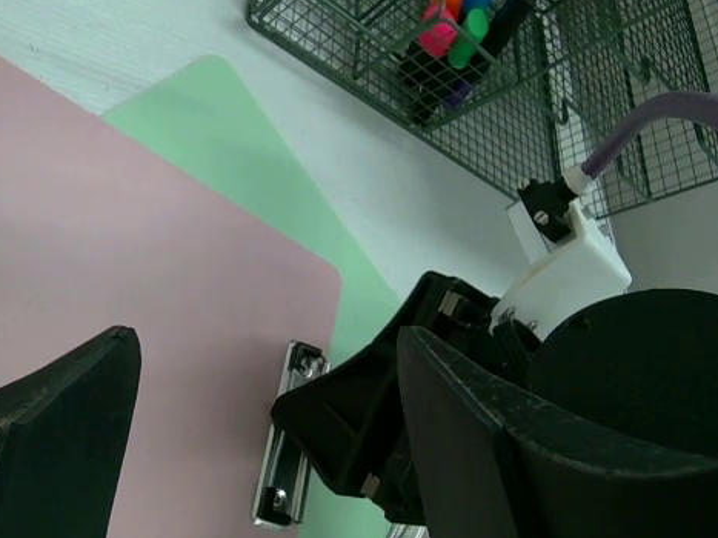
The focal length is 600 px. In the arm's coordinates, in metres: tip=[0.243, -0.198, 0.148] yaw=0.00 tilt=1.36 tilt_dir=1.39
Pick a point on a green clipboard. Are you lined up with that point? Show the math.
Green clipboard: at (199, 119)
Where the gripper would land, going straight down: (66, 415)
Offset right in the image ≈ 0.049 m
Offset up in the image ≈ 0.169 m
Image right, in the arm's axes = (cos(yaw), sin(yaw)) = (cos(0.00), sin(0.00)) = (1.000, 0.000)
Image up, in the arm's axes = (-sin(yaw), cos(yaw)) = (0.000, 1.000)
Move = offset right * image right + offset up * image up = 0.049 * (1.000, 0.000) + 0.169 * (0.000, 1.000) = (0.049, 0.169) m
Target = tip + move = (0.243, -0.198) + (0.049, 0.169) = (0.292, -0.029) m
Distance to move = sqrt(0.049^2 + 0.169^2) = 0.176 m
Lined up (within 0.02 m)? 0.176 >= 0.02, so no
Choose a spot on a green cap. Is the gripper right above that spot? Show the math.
Green cap: at (462, 49)
Where the gripper would land, going straight down: (66, 415)
Offset right in the image ≈ 0.198 m
Offset up in the image ≈ 0.247 m
Image right, in the arm's axes = (cos(yaw), sin(yaw)) = (cos(0.00), sin(0.00)) = (1.000, 0.000)
Image up, in the arm's axes = (-sin(yaw), cos(yaw)) = (0.000, 1.000)
Move = offset right * image right + offset up * image up = 0.198 * (1.000, 0.000) + 0.247 * (0.000, 1.000) = (0.198, 0.247) m
Target = tip + move = (0.243, -0.198) + (0.198, 0.247) = (0.441, 0.049) m
Distance to move = sqrt(0.198^2 + 0.247^2) = 0.317 m
Lined up (within 0.02 m)? 0.317 >= 0.02, so no
